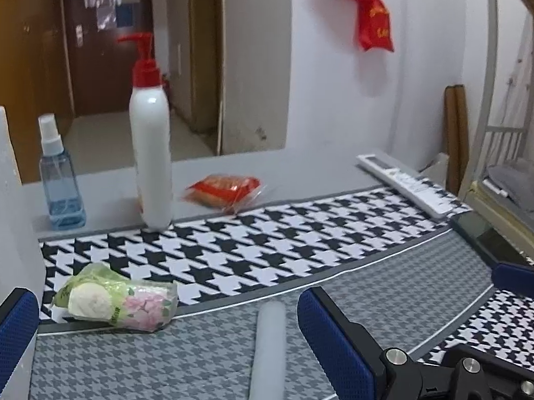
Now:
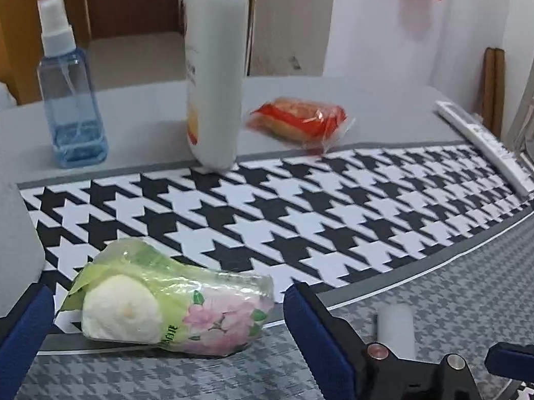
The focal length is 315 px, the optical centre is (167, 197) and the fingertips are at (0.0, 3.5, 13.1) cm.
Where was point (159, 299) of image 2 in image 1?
[110, 293]
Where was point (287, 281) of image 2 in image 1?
[196, 292]
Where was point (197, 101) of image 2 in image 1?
[141, 185]
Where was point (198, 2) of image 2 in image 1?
[135, 123]
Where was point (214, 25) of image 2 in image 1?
[146, 137]
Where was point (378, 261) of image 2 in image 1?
[266, 279]
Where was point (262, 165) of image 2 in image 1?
[190, 224]
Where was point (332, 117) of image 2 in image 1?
[243, 187]
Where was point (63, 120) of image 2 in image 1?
[55, 198]
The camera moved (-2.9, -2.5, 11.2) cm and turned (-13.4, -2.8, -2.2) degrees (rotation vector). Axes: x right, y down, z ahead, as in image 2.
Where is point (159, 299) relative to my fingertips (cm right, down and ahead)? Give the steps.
In image 1: (110, 293)
Lens distortion: small
Without the rotation = (110, 293) rotated by (13.4, 2.8, 2.2) degrees = (126, 214)
Shift in y = 214 - 299 = -85 px
Pixels from centre = 214 - 197 = 17 px
Depth = (focal length * move down - pixels from centre * move ahead) / shift = (315 * (-2.5) - 17 * 11.2) / (-85) = (-787.5 - 190.4) / (-85) = -977.9 / (-85) = 11.5 cm
Right of the camera ≈ -0.3 cm
Down from the camera ≈ 3.9 cm
From the fingertips = (right, down, depth) - fingertips = (-0.3, 3.9, 11.5) - (0.0, 3.5, 13.1) = (-0.3, 0.4, -1.6) cm
Would closing now pinch that exact spot? yes
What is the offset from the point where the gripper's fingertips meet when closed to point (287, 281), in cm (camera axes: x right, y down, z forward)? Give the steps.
In image 1: (196, 292)
Lens distortion: too large to triangulate
Estimated depth ≈ 15.6 cm
Right of the camera ≈ 6.5 cm
Down from the camera ≈ 4.5 cm
From the fingertips = (right, down, depth) - fingertips = (6.5, 4.5, 15.6) - (0.0, 3.5, 13.1) = (6.5, 1.0, 2.5) cm
Would closing now pinch that exact spot? no
